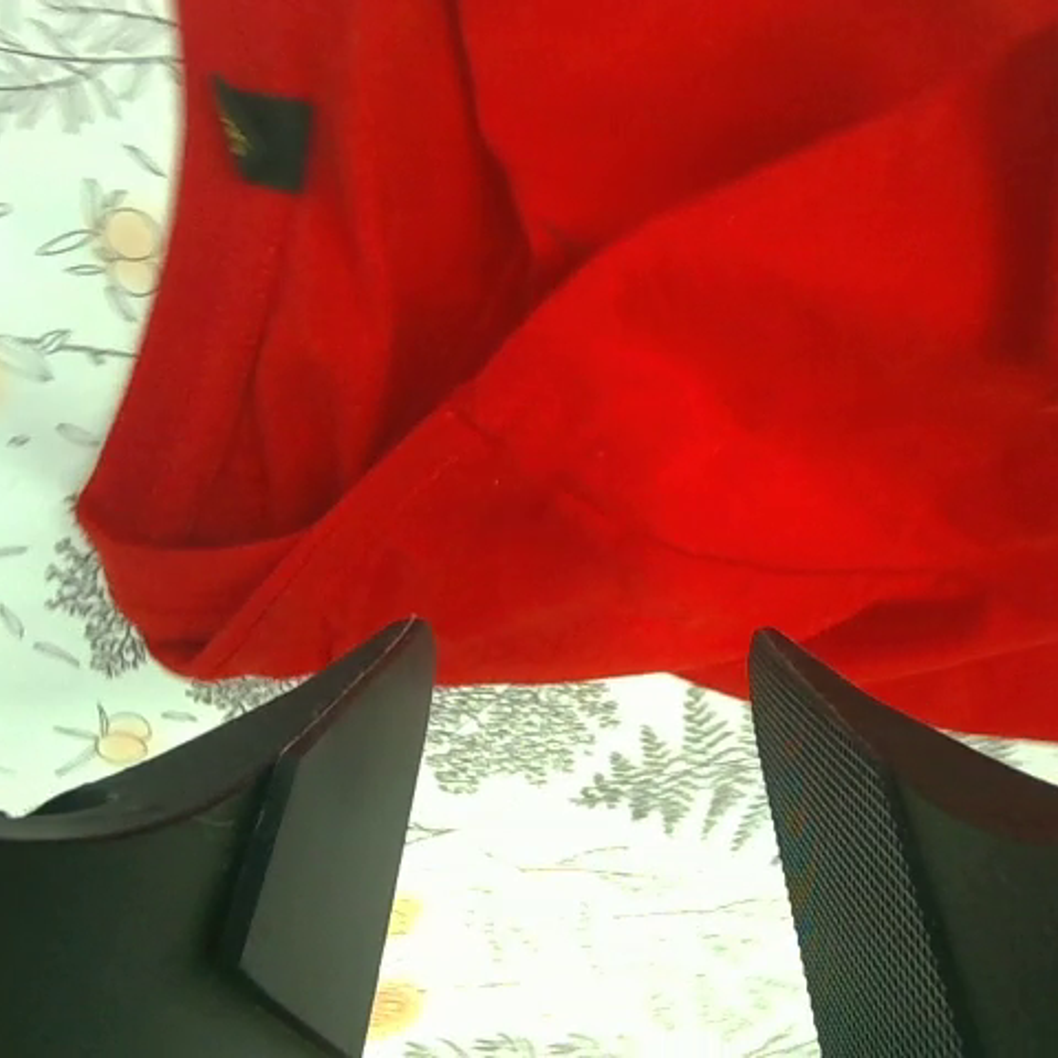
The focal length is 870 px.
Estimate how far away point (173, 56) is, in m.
0.15
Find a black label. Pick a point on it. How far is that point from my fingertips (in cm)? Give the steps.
Where the fingertips would meet: at (583, 642), depth ~ 14.9 cm
Black label: at (267, 126), depth ~ 15.6 cm
Forward = object depth - fingertip depth = 15.6 - 14.9 = 0.7 cm
Right of the fingertips ~ -5.7 cm
Down from the fingertips ~ -9.3 cm
Straight-line distance = sqrt(forward**2 + right**2 + down**2) = sqrt(0.7**2 + (-5.7)**2 + (-9.3)**2) = 10.9 cm
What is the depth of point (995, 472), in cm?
20.7
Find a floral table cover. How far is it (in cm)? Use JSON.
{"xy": [591, 904], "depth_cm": 27.2}
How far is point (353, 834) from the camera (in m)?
0.10
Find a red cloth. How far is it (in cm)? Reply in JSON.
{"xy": [660, 331], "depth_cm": 17.4}
